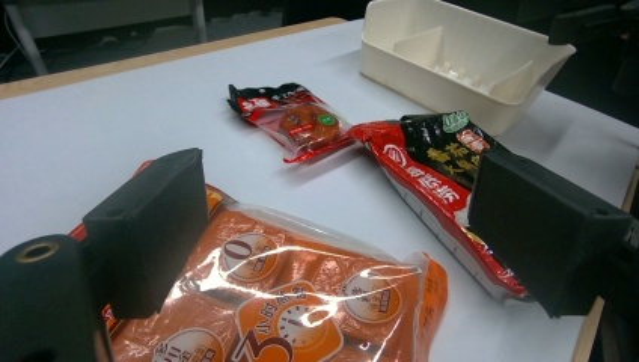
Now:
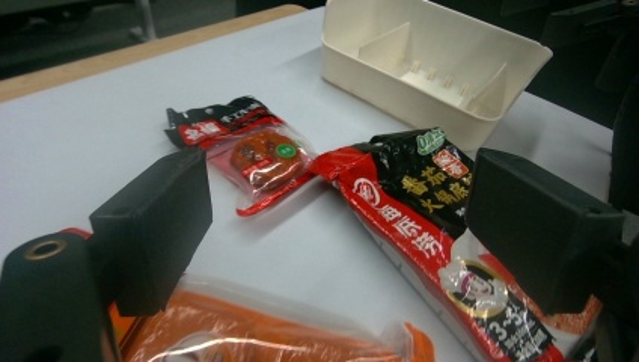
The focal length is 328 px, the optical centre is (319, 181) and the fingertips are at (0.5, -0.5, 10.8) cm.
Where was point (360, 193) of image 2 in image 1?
[389, 155]
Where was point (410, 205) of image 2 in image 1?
[433, 168]
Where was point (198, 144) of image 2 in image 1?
[252, 112]
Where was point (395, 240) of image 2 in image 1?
[419, 189]
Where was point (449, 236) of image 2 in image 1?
[466, 189]
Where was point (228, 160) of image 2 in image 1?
[277, 124]
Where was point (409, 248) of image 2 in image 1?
[430, 195]
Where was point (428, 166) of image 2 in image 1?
[452, 142]
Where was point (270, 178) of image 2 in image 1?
[312, 139]
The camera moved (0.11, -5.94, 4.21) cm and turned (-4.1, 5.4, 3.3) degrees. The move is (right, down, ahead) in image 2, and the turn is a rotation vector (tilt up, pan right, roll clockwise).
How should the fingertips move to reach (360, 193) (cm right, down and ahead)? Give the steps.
Match in image 1: (389, 155)
Lens distortion: small
With the camera's turn undone = (389, 155) rotated by (4.1, -5.4, -3.3) degrees = (355, 129)
Disparity in y = 129 - 193 = -64 px
Pixels from centre = 129 - 181 = -52 px
Depth = (focal length * move down - pixels from centre * move ahead) / disparity = (328 * (-5.94) - (-52) * 4.21) / (-64) = (-1948.32 - (-218.92)) / (-64) = -1729.4 / (-64) = 27.0 cm
Right of the camera = (x - centre x) * depth / focal length = (360 - 319) * 27.0 / 328 = 3.4 cm
Down from the camera = (y - centre y) * depth / focal length = (193 - 181) * 27.0 / 328 = 1.0 cm
Offset = (right, down, depth) - fingertips = (3.4, 1.0, 27.0) - (0.5, -0.5, 10.8) = (2.9, 1.5, 16.2) cm
Would closing now pinch that exact spot? no
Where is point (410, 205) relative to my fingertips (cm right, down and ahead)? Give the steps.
Match in image 1: (433, 168)
Lens distortion: small
With the camera's turn undone = (433, 168) rotated by (4.1, -5.4, -3.3) degrees = (398, 140)
Disparity in y = 140 - 205 = -65 px
Pixels from centre = 140 - 181 = -41 px
Depth = (focal length * move down - pixels from centre * move ahead) / disparity = (328 * (-5.94) - (-41) * 4.21) / (-65) = (-1948.32 - (-172.61)) / (-65) = -1775.71 / (-65) = 27.3 cm
Right of the camera = (x - centre x) * depth / focal length = (410 - 319) * 27.3 / 328 = 7.6 cm
Down from the camera = (y - centre y) * depth / focal length = (205 - 181) * 27.3 / 328 = 2.0 cm
Offset = (right, down, depth) - fingertips = (7.6, 2.0, 27.3) - (0.5, -0.5, 10.8) = (7.1, 2.5, 16.5) cm
Would closing now pinch that exact spot? no
